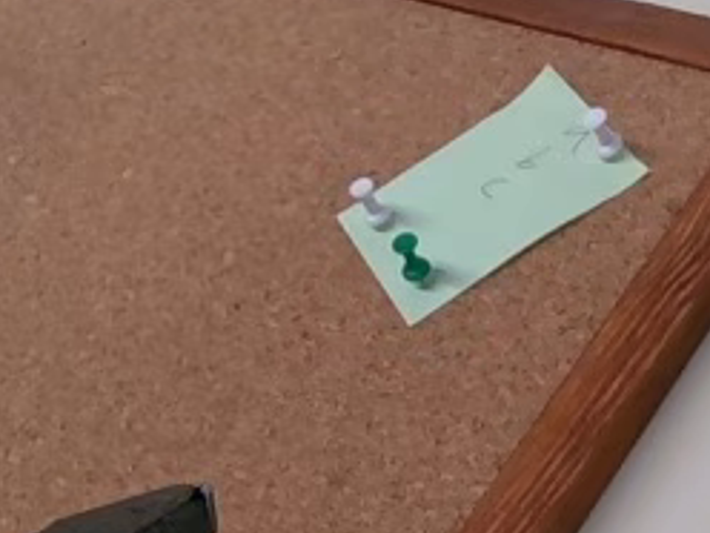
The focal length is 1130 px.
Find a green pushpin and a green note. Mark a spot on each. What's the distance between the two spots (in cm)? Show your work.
Green pushpin: pixel (419, 270), depth ≈ 29.7 cm
Green note: pixel (519, 173), depth ≈ 30.9 cm
Offset across the image ≈ 3.9 cm
Depth offset = 30.9 − 29.7 = 1.2 cm
Straight-line distance = √(offset across the image² + depth offset²) = √(3.9² + 1.2²) = 4.1 cm
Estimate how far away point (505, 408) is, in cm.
27.3
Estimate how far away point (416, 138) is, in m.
0.329
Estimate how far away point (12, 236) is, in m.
0.356
